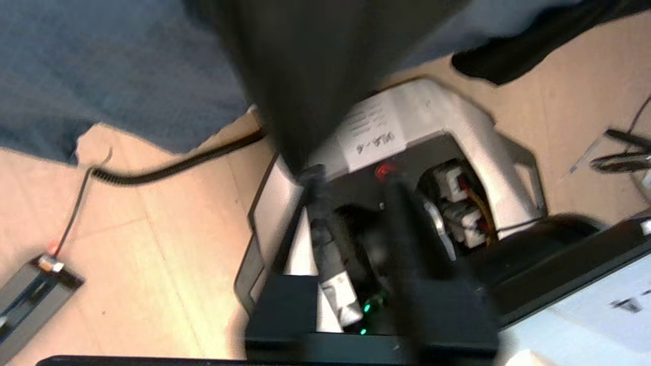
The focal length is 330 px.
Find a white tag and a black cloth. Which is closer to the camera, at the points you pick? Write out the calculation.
White tag: pixel (369, 132), depth ≈ 52.6 cm
Black cloth: pixel (502, 60), depth ≈ 39.9 cm
Compare the depths: 39.9 < 52.6
Closer: black cloth
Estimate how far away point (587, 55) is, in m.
0.862
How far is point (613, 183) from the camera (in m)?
0.957
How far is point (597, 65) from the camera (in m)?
0.875
